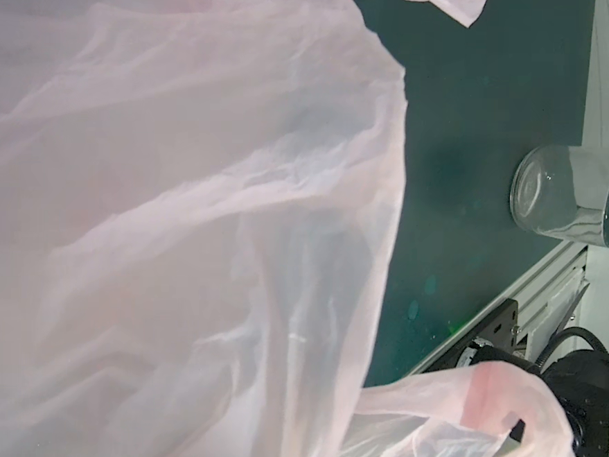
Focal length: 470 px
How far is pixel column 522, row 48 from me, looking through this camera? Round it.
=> About 45 centimetres
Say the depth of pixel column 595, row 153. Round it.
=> About 44 centimetres
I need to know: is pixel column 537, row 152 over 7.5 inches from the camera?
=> Yes
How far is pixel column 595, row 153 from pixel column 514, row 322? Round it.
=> About 19 centimetres
